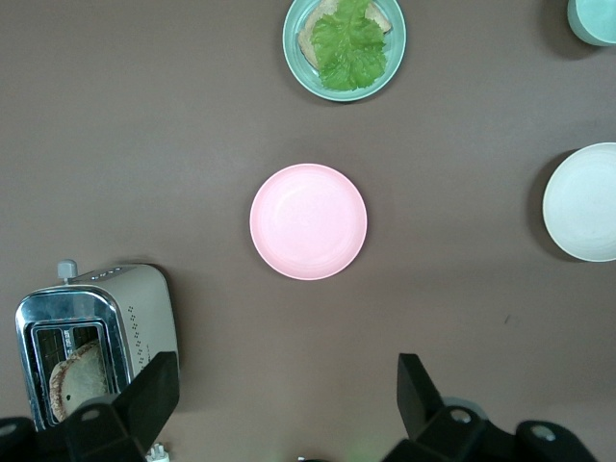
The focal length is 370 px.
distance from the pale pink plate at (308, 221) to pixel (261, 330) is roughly 22.2 cm
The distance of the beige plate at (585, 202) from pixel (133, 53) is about 80.9 cm.
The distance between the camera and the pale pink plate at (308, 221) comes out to 65.8 cm.
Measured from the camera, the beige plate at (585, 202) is 61.6 cm away.
